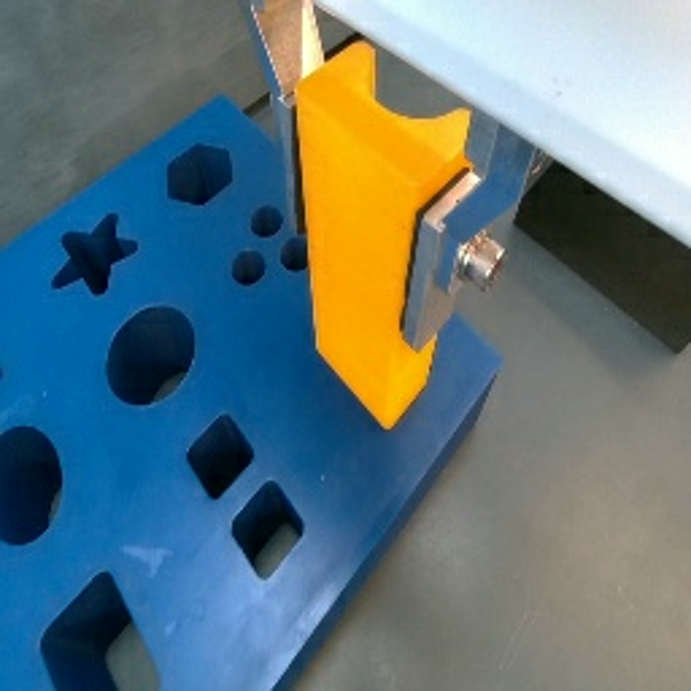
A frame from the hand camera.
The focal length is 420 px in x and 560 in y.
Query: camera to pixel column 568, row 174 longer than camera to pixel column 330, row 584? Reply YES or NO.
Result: YES
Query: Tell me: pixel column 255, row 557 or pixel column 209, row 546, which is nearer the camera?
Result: pixel column 209, row 546
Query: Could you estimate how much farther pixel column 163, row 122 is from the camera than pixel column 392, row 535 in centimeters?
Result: around 12.1 cm
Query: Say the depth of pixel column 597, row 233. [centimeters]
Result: around 26.0 cm
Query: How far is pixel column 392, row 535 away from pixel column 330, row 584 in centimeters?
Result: around 4.7 cm
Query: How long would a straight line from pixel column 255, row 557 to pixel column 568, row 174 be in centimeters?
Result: around 24.6 cm
